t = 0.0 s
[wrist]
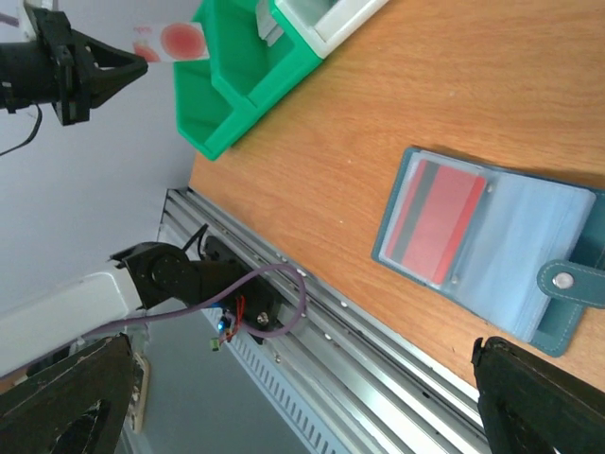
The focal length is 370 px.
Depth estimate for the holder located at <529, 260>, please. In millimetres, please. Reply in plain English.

It's 222 millimeters away.

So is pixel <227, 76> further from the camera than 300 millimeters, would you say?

yes

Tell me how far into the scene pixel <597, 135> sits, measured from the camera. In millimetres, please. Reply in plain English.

It's 220 millimeters away.

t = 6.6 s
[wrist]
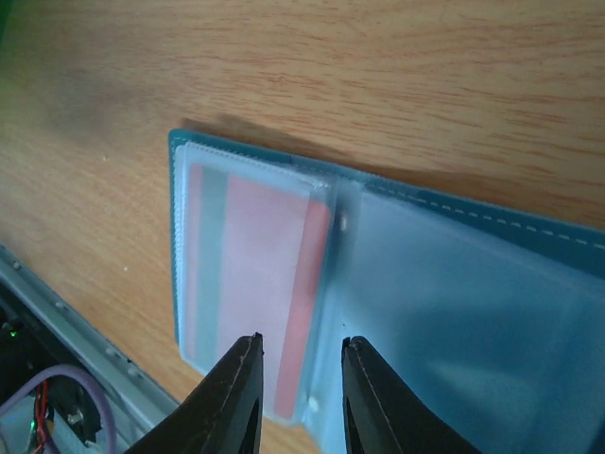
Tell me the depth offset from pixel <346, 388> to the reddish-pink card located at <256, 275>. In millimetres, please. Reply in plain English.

The reddish-pink card located at <256, 275> is 35 millimeters farther back.

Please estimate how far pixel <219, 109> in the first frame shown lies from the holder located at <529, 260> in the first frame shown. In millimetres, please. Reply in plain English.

Just about 481 millimeters.

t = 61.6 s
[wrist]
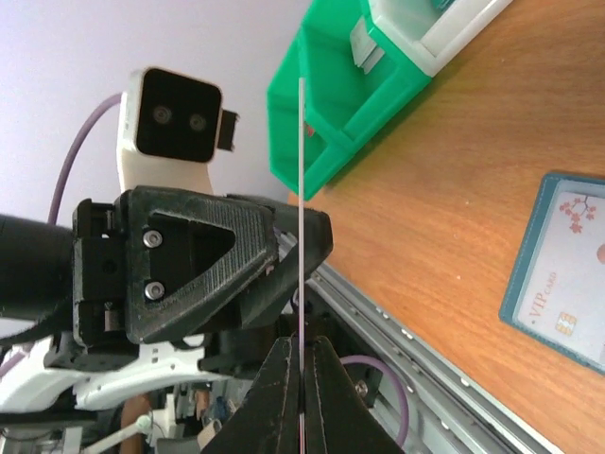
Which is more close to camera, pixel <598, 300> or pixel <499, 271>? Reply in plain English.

It's pixel <598, 300>.

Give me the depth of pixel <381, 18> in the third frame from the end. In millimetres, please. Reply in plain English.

The camera is 355 millimeters from pixel <381, 18> in the third frame from the end.

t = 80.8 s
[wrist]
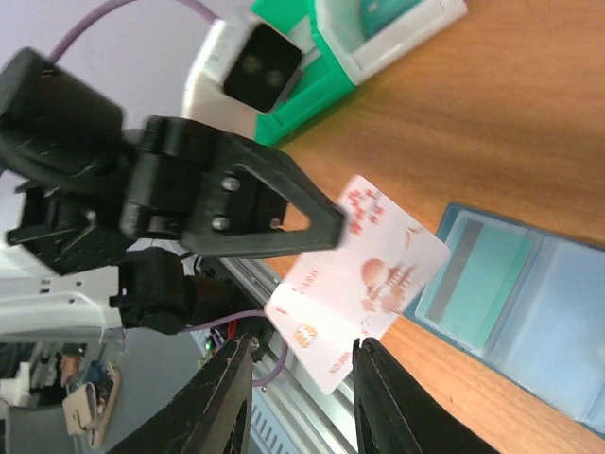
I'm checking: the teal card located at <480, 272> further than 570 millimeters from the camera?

no

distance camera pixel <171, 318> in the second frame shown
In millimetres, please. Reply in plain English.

That's 189 millimeters.

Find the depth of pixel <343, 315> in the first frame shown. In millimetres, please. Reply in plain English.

Around 378 millimeters.

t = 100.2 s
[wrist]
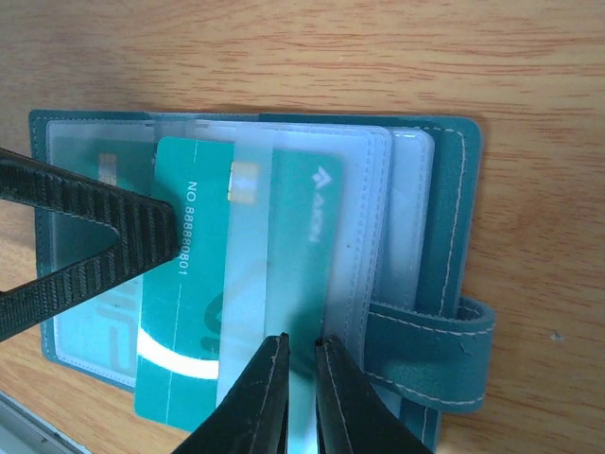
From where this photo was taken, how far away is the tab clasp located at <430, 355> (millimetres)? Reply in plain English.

It's about 79 millimeters away.

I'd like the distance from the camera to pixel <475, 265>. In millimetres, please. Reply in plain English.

It's roughly 88 millimeters from the lens.

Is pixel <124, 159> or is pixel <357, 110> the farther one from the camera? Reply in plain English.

That would be pixel <124, 159>.

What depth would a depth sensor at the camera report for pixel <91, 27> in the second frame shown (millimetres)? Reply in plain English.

It's 170 millimeters away.

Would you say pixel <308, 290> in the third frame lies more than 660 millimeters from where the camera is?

no

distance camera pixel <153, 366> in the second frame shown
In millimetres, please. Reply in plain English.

Estimated at 216 millimeters.

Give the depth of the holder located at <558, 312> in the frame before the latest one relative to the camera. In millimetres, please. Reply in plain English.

Its depth is about 226 millimeters.

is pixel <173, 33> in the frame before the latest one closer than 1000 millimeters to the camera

yes

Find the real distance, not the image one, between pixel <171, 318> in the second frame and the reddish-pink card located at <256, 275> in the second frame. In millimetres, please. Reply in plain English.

About 90 millimeters, straight-line.

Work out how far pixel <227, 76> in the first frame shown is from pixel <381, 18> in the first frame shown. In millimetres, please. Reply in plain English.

Approximately 184 millimeters.

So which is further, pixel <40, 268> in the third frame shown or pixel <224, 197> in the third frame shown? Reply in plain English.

Pixel <40, 268> in the third frame shown is the more distant one.

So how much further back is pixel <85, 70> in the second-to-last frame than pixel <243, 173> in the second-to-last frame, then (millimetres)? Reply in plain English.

Pixel <85, 70> in the second-to-last frame is 376 millimeters farther back.

